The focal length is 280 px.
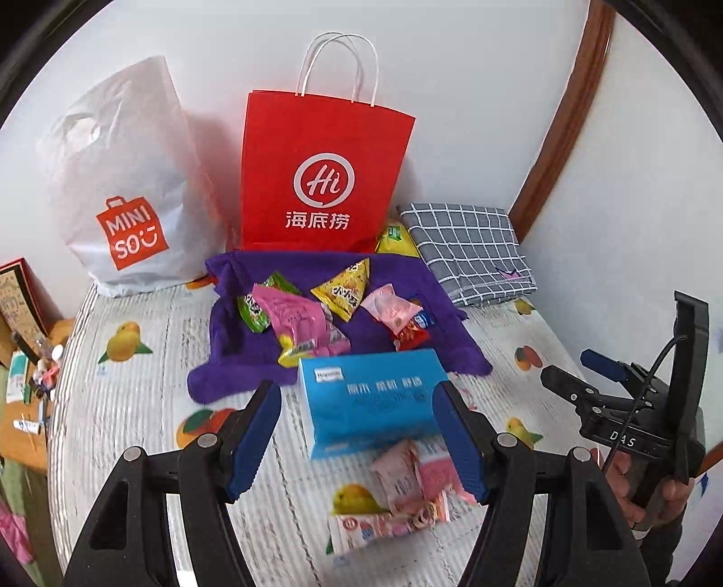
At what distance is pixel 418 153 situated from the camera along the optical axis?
0.470m

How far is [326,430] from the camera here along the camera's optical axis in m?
0.221

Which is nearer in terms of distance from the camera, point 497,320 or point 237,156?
point 237,156

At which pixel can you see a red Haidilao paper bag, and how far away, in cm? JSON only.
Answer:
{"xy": [323, 180], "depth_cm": 34.9}

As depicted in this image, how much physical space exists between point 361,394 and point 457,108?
53.4 cm

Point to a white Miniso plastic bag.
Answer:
(121,190)

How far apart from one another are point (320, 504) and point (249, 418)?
7.78 inches

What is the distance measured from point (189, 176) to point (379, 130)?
0.251 m

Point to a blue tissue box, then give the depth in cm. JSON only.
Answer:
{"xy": [368, 399], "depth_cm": 24.7}

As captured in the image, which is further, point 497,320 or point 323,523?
point 497,320

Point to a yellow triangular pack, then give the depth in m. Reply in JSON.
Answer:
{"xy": [345, 289], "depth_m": 0.385}

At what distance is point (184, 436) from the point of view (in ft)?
0.738

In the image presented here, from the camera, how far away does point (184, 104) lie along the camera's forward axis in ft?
0.868

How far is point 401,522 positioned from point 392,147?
1.464 ft

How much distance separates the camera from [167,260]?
1.010 feet

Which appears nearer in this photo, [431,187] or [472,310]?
[472,310]

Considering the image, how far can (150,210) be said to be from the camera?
0.251m

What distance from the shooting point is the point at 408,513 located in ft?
0.687

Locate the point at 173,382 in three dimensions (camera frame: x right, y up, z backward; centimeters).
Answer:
(-20.8, -7.9, -26.1)

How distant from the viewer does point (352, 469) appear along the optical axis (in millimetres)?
251

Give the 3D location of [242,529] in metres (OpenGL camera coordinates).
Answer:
(-0.103, -0.196, -0.180)
